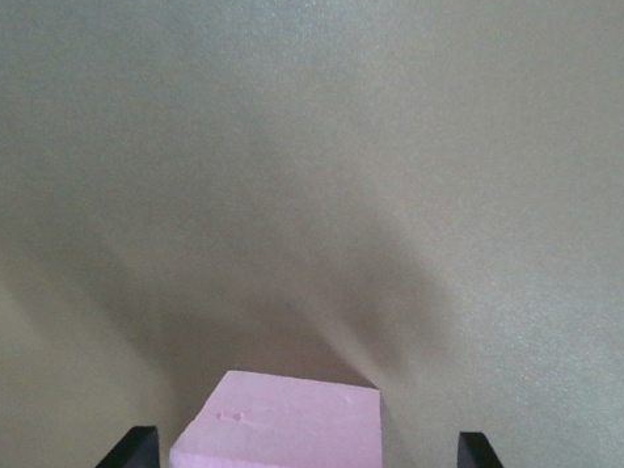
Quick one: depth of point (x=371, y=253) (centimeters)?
18.8
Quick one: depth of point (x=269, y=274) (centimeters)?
19.4
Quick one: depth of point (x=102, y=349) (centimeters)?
20.5
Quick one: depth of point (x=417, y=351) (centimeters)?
18.9
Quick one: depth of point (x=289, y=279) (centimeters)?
19.3
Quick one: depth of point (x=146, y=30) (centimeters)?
19.2
